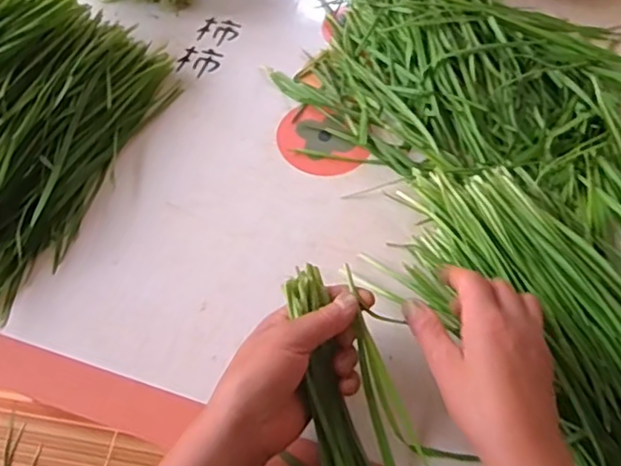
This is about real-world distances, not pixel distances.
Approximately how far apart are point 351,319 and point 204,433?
0.379 feet

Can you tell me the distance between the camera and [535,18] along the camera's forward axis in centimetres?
67.8

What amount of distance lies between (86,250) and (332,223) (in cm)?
21.2

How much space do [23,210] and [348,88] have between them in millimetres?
336

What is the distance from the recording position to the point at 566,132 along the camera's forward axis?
56.5 centimetres

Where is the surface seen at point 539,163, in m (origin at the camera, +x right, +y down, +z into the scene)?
(0.214, -0.067, 0.547)

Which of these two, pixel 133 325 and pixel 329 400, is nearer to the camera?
pixel 329 400

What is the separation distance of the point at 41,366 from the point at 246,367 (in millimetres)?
907

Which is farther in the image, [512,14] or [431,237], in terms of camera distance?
[512,14]

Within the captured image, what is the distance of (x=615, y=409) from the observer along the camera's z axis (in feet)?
1.402

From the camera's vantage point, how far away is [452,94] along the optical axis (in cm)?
57.7

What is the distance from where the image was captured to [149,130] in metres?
0.562

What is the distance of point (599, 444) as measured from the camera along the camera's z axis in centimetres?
41.5

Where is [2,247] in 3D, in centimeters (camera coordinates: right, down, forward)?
(-25.0, 1.0, 46.8)

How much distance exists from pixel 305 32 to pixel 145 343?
0.398 meters

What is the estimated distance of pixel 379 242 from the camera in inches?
20.12

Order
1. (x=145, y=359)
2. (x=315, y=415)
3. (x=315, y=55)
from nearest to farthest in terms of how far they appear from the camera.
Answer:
(x=315, y=415) → (x=145, y=359) → (x=315, y=55)

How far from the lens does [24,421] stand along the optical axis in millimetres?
1093

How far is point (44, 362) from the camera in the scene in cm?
113.5

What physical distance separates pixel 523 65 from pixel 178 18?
39.6 cm

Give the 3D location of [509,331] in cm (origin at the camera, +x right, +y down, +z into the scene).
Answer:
(12.1, 5.8, 36.9)

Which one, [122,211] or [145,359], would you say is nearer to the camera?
[145,359]

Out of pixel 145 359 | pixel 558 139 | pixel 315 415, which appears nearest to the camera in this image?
pixel 315 415
